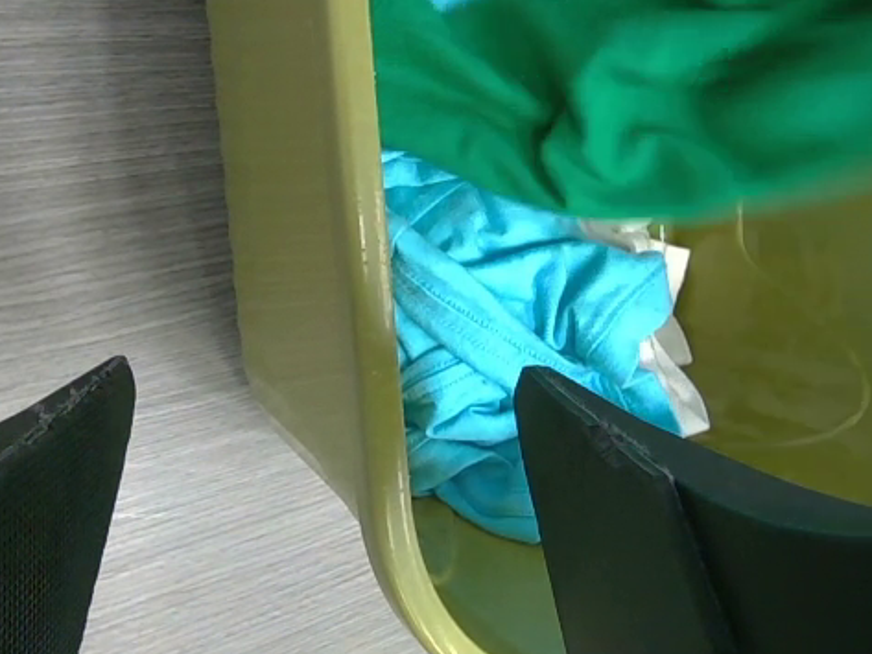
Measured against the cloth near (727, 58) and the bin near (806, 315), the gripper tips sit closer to the cloth.
